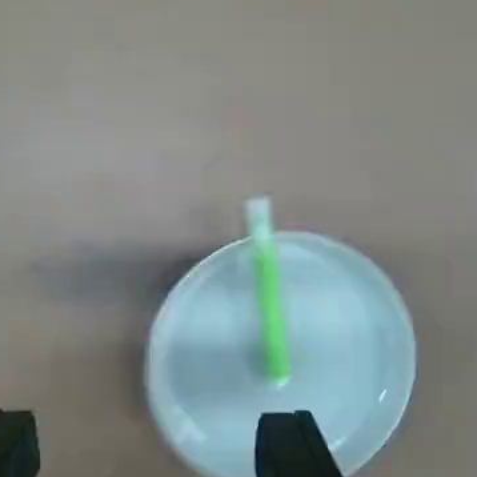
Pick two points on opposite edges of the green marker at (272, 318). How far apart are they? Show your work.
Physical size ≈ 13.3 cm
Edges: (257, 198), (281, 384)
Size in pixels = sqrt((281 - 257)^2 + (384 - 198)^2) = 188 px
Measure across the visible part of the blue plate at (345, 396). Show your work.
Physical size ≈ 19.2 cm
Edges: (144, 386), (413, 333)
Size in pixels = sqrt((413 - 144)^2 + (386 - 333)^2) = 274 px
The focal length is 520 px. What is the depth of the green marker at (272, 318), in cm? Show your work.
Depth = focal length * physical size / size in pixels = 520 * 13.3 / 188 = 36.8 cm
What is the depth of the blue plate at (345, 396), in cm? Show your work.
Depth = focal length * physical size / size in pixels = 520 * 19.2 / 274 = 36.4 cm
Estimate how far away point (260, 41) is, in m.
0.356
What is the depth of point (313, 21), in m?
0.356
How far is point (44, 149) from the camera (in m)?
0.357
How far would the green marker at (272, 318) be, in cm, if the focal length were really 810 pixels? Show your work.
Depth = focal length * physical size / size in pixels = 810 * 13.3 / 188 = 57.3 cm
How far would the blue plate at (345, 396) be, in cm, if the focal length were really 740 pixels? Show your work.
Depth = focal length * physical size / size in pixels = 740 * 19.2 / 274 = 51.9 cm
